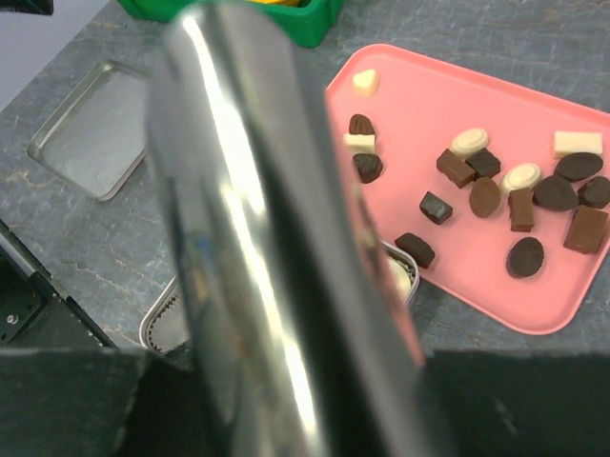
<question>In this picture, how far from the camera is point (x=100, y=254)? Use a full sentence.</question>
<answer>Relative to the camera, point (x=100, y=254) sits at a depth of 43.1 centimeters.</answer>
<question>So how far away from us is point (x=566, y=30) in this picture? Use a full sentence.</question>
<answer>The range from the camera to point (x=566, y=30) is 39.3 centimeters.</answer>
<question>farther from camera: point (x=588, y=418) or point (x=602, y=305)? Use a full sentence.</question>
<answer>Looking at point (x=588, y=418) and point (x=602, y=305), the one further back is point (x=602, y=305).</answer>
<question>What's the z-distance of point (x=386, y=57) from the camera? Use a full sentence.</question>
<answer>The camera depth at point (x=386, y=57) is 43.1 centimeters.</answer>
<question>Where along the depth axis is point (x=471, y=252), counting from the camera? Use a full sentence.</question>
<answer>Along the camera's viewing axis, point (x=471, y=252) is 32.9 centimeters out.</answer>
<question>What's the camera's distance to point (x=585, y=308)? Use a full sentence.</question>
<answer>Along the camera's viewing axis, point (x=585, y=308) is 29.6 centimeters out.</answer>
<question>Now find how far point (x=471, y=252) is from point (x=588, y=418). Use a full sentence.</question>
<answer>A straight line from point (x=588, y=418) to point (x=471, y=252) would be 32.5 centimeters long.</answer>
